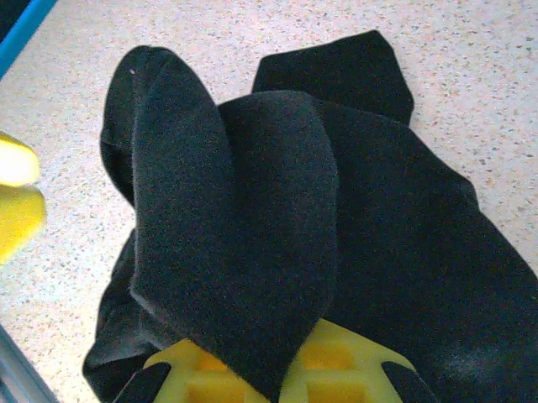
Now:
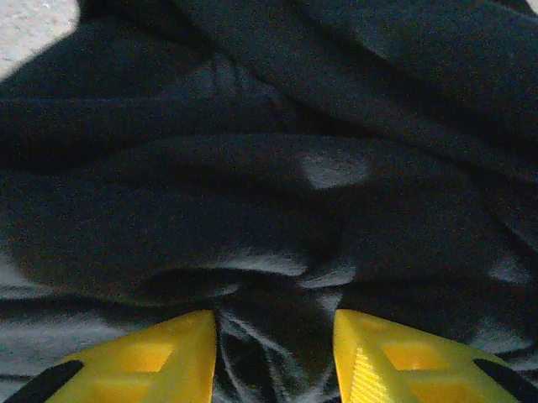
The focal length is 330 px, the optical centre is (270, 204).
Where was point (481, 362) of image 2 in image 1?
on the gripper
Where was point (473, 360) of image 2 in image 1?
on the gripper
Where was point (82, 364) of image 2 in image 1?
on the gripper
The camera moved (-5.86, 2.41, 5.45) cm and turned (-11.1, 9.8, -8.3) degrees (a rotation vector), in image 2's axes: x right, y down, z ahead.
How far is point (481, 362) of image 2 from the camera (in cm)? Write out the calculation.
Match in image 1: it moves with the camera, so can't triangulate
Depth by eye ≈ 6.2 cm
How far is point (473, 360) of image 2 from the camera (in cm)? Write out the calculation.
Match in image 1: it moves with the camera, so can't triangulate
Depth by eye ≈ 6.3 cm
